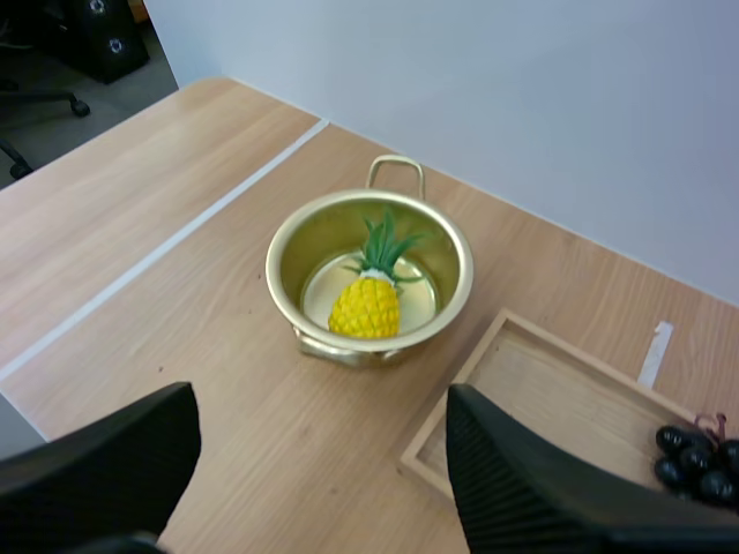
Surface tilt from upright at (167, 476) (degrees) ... 3
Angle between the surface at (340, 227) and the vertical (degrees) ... 13
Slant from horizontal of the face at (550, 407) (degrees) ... 0
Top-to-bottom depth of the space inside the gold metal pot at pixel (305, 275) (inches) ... 3
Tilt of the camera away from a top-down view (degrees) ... 37
